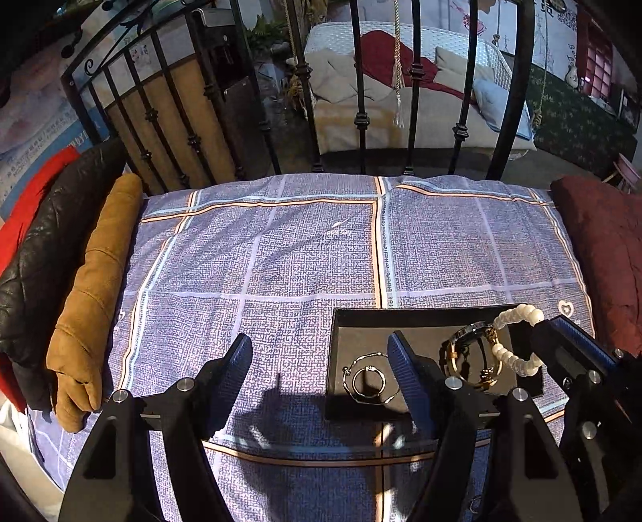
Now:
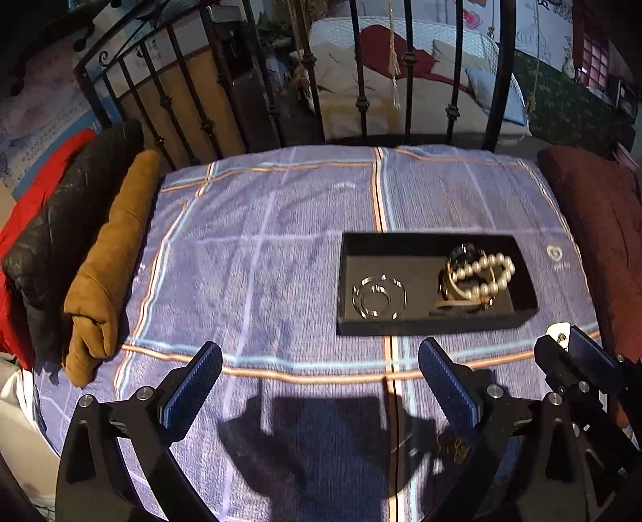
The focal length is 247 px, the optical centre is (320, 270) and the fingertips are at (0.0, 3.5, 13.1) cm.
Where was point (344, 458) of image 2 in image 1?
out of view
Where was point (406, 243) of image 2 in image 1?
[407, 318]
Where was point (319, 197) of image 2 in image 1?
[309, 246]
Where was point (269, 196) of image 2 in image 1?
[253, 242]
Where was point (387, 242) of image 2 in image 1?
[385, 317]
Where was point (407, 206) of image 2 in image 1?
[409, 260]
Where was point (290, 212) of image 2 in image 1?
[276, 265]
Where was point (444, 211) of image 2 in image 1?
[452, 264]
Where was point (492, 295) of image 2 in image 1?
[495, 376]
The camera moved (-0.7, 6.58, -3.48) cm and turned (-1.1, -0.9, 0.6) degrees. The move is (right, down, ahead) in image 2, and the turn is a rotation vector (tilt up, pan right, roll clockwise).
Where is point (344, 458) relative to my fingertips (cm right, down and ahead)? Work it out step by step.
Same point in image 1: out of view, so can't triangulate
Depth ≈ 15.5 cm
Right of the camera ≈ 1.9 cm
Down from the camera ≈ 15.1 cm
Offset = (right, down, depth) - fingertips = (1.9, 15.1, 15.5) - (0.0, 3.5, 13.1) = (1.9, 11.6, 2.4) cm
Would closing now pinch that exact spot? no
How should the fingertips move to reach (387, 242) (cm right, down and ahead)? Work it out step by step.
Same point in image 1: (385, 317)
Lens distortion: small
Without the rotation = (385, 317) rotated by (1.1, 0.9, -0.6) degrees = (389, 312)
Disparity in y = 312 - 242 = 70 px
Pixels from centre = 312 - 270 = 42 px
Depth = (focal length × move down - pixels from centre × move ahead) / disparity = (247 × 6.58 - 42 × (-3.48)) / 70 = (1625.26 - (-146.16)) / 70 = 1771.42 / 70 = 25.3 cm
Right of the camera ≈ 7.1 cm
Down from the camera ≈ -3.0 cm
Offset = (right, down, depth) - fingertips = (7.1, -3.0, 25.3) - (0.0, 3.5, 13.1) = (7.1, -6.5, 12.2) cm
Would closing now pinch that exact spot? no
